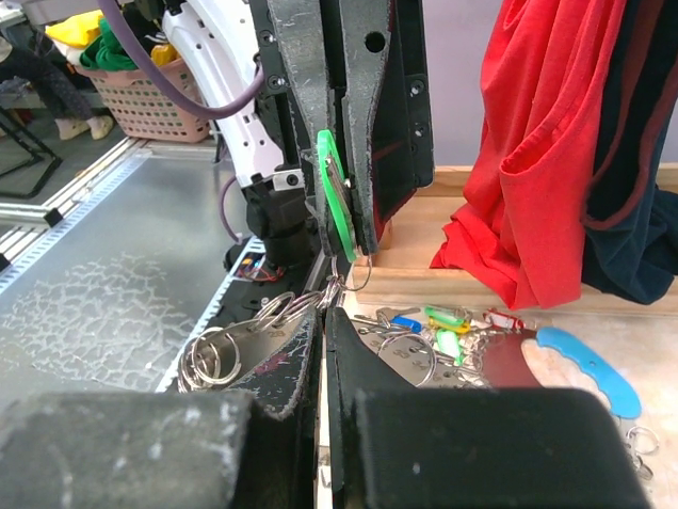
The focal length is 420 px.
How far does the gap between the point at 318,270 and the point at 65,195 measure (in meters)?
0.569

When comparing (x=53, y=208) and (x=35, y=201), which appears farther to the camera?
(x=35, y=201)

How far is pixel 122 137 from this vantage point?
2.925m

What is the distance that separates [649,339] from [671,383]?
51 millimetres

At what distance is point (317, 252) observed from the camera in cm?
59.9

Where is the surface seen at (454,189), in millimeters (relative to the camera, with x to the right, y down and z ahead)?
(179, -101, 647)

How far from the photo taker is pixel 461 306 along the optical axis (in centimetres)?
49.6

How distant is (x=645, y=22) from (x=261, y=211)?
0.377 meters

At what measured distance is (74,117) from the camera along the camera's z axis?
2.940 metres

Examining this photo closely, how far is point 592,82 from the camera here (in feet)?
0.951

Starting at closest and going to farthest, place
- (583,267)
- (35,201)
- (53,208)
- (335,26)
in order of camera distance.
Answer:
(335,26) < (583,267) < (53,208) < (35,201)

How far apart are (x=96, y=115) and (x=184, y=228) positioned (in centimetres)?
284.5

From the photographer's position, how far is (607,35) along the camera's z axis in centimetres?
27.7

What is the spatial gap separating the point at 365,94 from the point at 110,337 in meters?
0.515

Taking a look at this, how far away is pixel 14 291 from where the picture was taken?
618 millimetres

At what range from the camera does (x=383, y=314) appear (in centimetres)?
50.8

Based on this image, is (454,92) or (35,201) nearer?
(454,92)

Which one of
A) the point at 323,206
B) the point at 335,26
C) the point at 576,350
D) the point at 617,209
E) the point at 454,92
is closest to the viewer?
the point at 323,206

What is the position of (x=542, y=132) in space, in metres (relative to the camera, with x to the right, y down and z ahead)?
(0.160, -0.096, 0.327)

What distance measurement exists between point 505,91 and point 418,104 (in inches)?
10.35

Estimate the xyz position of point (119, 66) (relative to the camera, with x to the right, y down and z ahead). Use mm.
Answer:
(-420, -360, 796)

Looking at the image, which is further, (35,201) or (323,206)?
(35,201)

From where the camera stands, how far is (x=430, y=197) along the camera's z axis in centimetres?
66.4
